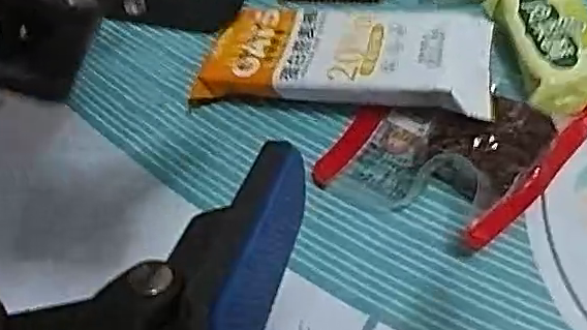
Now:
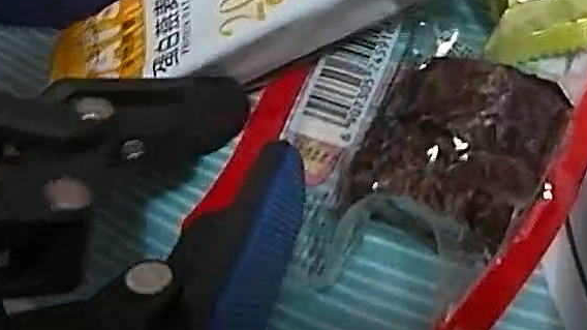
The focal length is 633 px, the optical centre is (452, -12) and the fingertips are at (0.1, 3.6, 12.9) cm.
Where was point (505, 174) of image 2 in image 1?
[515, 157]
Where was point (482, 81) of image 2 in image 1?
[510, 109]
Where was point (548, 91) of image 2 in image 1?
[545, 121]
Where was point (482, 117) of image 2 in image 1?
[507, 127]
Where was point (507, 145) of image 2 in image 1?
[519, 143]
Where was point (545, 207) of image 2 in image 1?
[533, 180]
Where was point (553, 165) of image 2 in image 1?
[541, 159]
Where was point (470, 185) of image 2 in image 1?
[495, 160]
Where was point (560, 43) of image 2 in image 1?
[558, 103]
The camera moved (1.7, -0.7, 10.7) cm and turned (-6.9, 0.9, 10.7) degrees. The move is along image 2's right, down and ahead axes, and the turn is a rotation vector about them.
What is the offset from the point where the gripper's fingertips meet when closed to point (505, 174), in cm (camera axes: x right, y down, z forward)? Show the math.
In image 1: (515, 157)
Lens distortion: small
Corrected for the turn = (515, 157) rotated by (6.9, -0.9, -10.7) degrees = (526, 64)
Shift in y = 64 - 174 = -110 px
Pixels from centre = 64 - (-12) = 76 px
Depth = (focal length * move down - pixels from centre * move ahead) / shift = (633 * (-0.7) - 76 * 10.7) / (-110) = (-443.1 - 813.2) / (-110) = -1256.3 / (-110) = 11.4 cm
Right of the camera = (x - centre x) * depth / focal length = (505 - 452) * 11.4 / 633 = 1.0 cm
Down from the camera = (y - centre y) * depth / focal length = (174 - (-12)) * 11.4 / 633 = 3.3 cm
Offset = (right, down, depth) - fingertips = (1.0, 3.3, 11.4) - (0.1, 3.6, 12.9) = (0.9, -0.3, -1.5) cm
Would closing now pinch that exact spot? yes
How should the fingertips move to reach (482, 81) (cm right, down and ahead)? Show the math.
In image 1: (510, 109)
Lens distortion: small
Corrected for the turn = (510, 109) rotated by (6.9, -0.9, -10.7) degrees = (513, 20)
Shift in y = 20 - 81 = -61 px
Pixels from centre = 20 - (-12) = 32 px
Depth = (focal length * move down - pixels from centre * move ahead) / shift = (633 * (-0.7) - 32 * 10.7) / (-61) = (-443.1 - 342.4) / (-61) = -785.5 / (-61) = 12.9 cm
Right of the camera = (x - centre x) * depth / focal length = (482 - 452) * 12.9 / 633 = 0.6 cm
Down from the camera = (y - centre y) * depth / focal length = (81 - (-12)) * 12.9 / 633 = 1.9 cm
Offset = (right, down, depth) - fingertips = (0.6, 1.9, 12.9) - (0.1, 3.6, 12.9) = (0.5, -1.7, 0.0) cm
Would closing now pinch that exact spot? maybe
